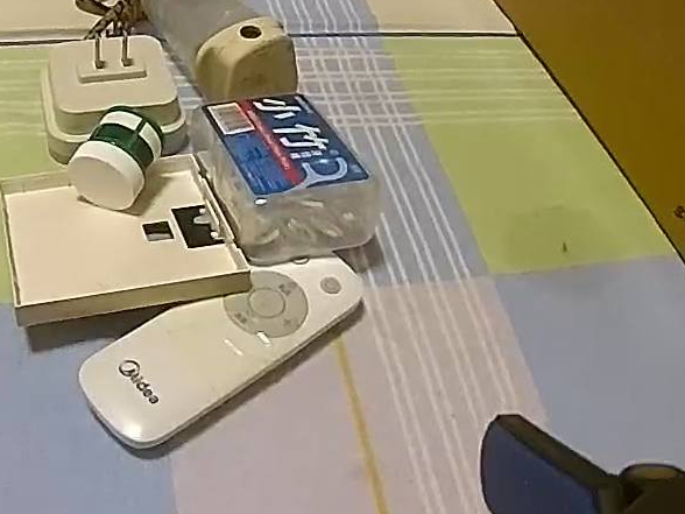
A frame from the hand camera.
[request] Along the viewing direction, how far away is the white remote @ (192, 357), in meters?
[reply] That's 0.307 m.
